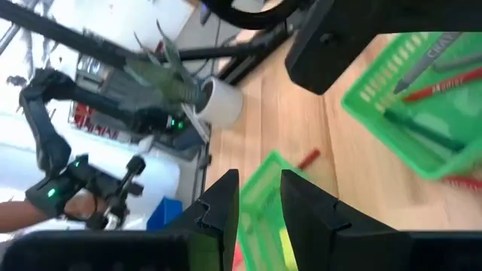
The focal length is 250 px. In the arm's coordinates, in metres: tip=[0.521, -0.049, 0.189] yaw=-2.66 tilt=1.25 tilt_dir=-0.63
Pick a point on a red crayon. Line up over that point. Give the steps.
Red crayon: at (454, 82)
Where the gripper would land: (433, 244)
Offset right in the image ≈ 0.075 m
Offset up in the image ≈ 0.118 m
Image right, in the arm's axes = (cos(yaw), sin(yaw)) = (cos(-2.66), sin(-2.66)) = (-0.886, -0.463)
Image up, in the arm's axes = (-sin(yaw), cos(yaw)) = (0.463, -0.886)
Move = offset right * image right + offset up * image up = 0.075 * (-0.886, -0.463) + 0.118 * (0.463, -0.886) = (-0.012, -0.139) m
Goal = tip + move = (0.521, -0.049) + (-0.012, -0.139) = (0.509, -0.188) m
Distance to move = sqrt((-0.012)^2 + (-0.139)^2) = 0.140 m
Lined up to begin with (within 0.02 m)? 0.140 >= 0.02, so no
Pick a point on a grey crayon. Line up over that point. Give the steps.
Grey crayon: at (446, 38)
Where the gripper would land: (433, 244)
Offset right in the image ≈ 0.090 m
Offset up in the image ≈ 0.150 m
Image right, in the arm's axes = (cos(yaw), sin(yaw)) = (cos(-2.66), sin(-2.66)) = (-0.886, -0.463)
Image up, in the arm's axes = (-sin(yaw), cos(yaw)) = (0.463, -0.886)
Move = offset right * image right + offset up * image up = 0.090 * (-0.886, -0.463) + 0.150 * (0.463, -0.886) = (-0.010, -0.175) m
Goal = tip + move = (0.521, -0.049) + (-0.010, -0.175) = (0.511, -0.224) m
Distance to move = sqrt((-0.010)^2 + (-0.175)^2) = 0.175 m
Lined up to begin with (within 0.02 m)? 0.175 >= 0.02, so no
